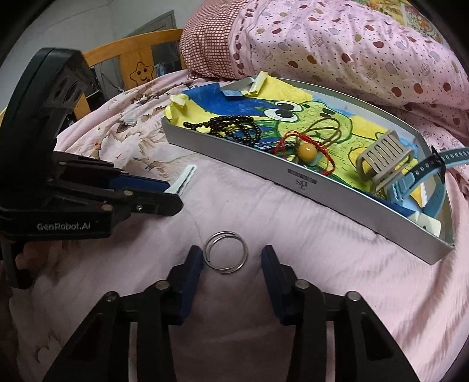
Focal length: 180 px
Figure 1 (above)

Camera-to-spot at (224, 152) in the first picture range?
6.4 inches
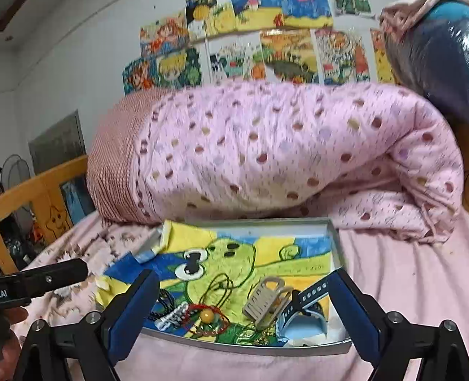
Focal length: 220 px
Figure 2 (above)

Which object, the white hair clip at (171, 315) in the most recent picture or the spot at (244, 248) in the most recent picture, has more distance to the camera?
the spot at (244, 248) in the most recent picture
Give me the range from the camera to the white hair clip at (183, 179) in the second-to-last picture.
6.4 inches
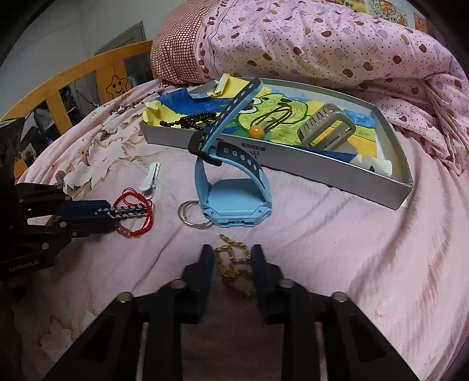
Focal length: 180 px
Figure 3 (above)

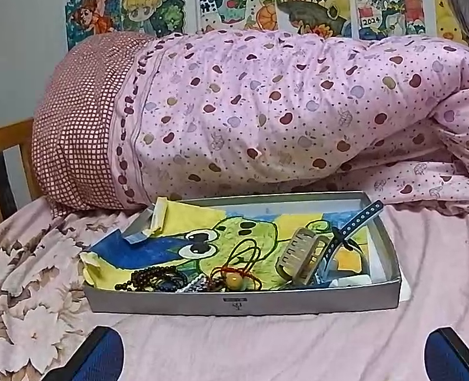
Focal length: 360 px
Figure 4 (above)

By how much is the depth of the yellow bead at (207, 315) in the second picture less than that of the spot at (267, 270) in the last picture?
7.3 inches
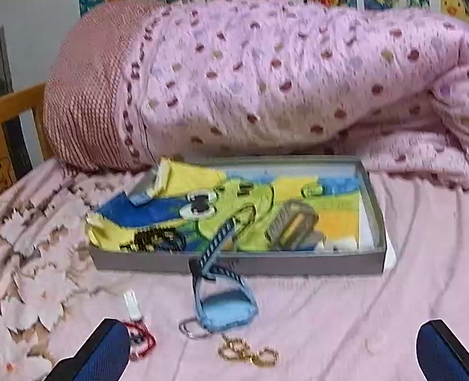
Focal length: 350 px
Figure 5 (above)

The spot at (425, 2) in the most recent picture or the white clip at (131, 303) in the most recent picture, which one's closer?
the white clip at (131, 303) in the most recent picture
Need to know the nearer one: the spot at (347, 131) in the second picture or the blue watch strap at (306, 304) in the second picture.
the blue watch strap at (306, 304) in the second picture
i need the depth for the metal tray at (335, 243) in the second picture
12.5 inches
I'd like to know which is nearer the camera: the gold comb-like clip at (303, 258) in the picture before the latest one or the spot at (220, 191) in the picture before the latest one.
the gold comb-like clip at (303, 258) in the picture before the latest one
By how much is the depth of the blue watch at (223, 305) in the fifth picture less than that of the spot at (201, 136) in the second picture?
4.9 inches
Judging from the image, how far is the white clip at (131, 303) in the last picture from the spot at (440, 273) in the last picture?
12.6 inches
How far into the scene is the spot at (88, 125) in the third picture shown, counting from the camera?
12.3 inches
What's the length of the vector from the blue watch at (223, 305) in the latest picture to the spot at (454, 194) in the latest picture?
14.9 inches
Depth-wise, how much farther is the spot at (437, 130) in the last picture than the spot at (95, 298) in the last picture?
6.2 inches
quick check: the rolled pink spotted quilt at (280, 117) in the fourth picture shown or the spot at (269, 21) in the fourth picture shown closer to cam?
the rolled pink spotted quilt at (280, 117) in the fourth picture shown
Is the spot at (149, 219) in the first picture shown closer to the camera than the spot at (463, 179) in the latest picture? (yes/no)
yes
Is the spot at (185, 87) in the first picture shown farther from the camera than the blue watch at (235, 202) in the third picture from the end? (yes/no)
yes
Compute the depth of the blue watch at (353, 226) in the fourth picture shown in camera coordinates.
12.8 inches
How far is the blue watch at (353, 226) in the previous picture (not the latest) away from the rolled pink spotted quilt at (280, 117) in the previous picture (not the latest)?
9.6 inches
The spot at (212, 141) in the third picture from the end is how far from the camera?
3.8 inches
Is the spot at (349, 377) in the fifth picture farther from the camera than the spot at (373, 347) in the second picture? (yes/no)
yes
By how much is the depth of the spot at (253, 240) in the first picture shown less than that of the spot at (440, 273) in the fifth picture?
6.8 inches
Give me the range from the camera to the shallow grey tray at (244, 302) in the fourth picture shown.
13.4 inches
